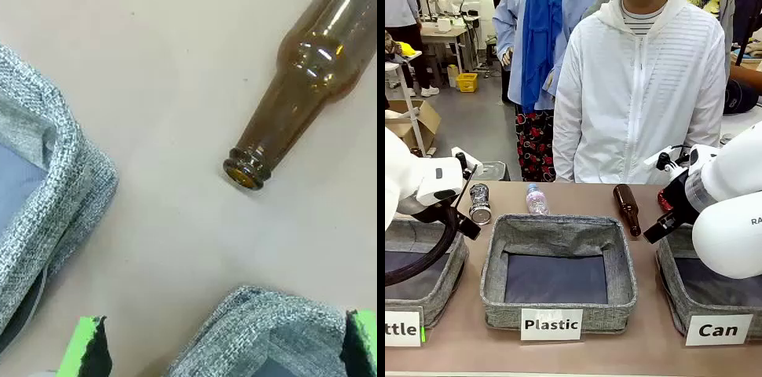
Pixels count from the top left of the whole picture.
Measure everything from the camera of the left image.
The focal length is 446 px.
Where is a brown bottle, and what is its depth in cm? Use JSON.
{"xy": [315, 63], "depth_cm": 25.3}
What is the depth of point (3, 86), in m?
0.17
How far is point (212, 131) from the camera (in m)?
0.28
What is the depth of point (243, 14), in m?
0.30
